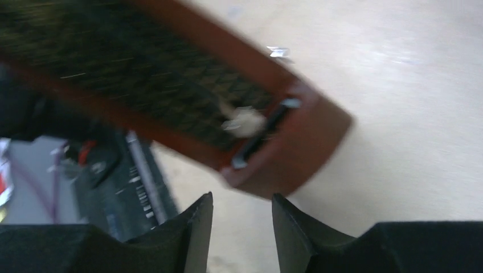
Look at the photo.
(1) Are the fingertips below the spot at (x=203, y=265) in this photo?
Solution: No.
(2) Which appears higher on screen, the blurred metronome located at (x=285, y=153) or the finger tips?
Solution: The blurred metronome located at (x=285, y=153).
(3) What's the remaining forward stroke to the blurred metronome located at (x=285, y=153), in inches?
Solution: 0.8 in.
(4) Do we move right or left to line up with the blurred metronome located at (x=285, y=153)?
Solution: Right.
